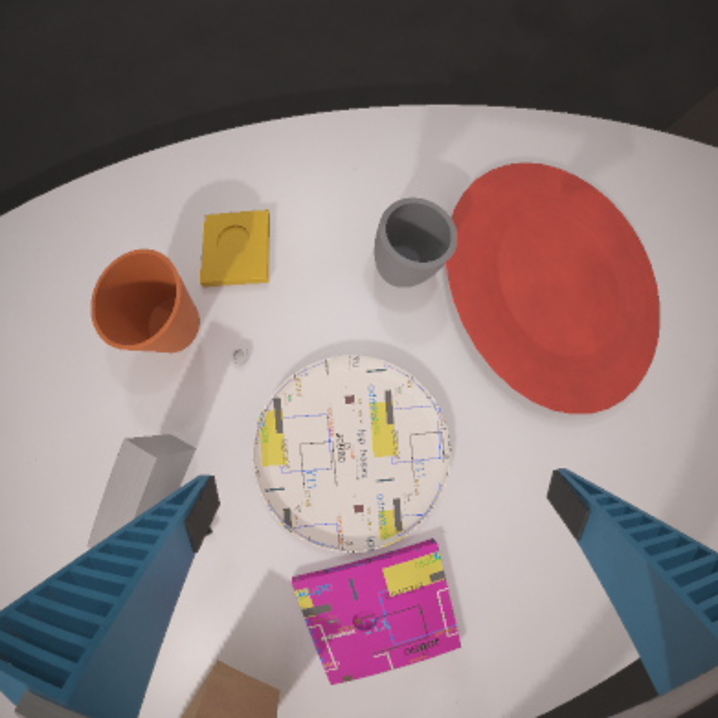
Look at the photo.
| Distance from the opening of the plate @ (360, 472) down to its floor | 1 cm |
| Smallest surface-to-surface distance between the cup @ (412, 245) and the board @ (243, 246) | 8 cm |
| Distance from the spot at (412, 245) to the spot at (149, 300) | 22 cm |
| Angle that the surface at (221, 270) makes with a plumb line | 88° |
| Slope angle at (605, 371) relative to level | 13° |
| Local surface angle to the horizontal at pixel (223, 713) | 90° |
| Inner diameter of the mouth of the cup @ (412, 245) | 5 cm |
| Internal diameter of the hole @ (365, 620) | 2 cm |
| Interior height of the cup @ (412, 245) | 6 cm |
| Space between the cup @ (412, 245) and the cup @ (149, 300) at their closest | 13 cm |
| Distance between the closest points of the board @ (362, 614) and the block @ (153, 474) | 11 cm |
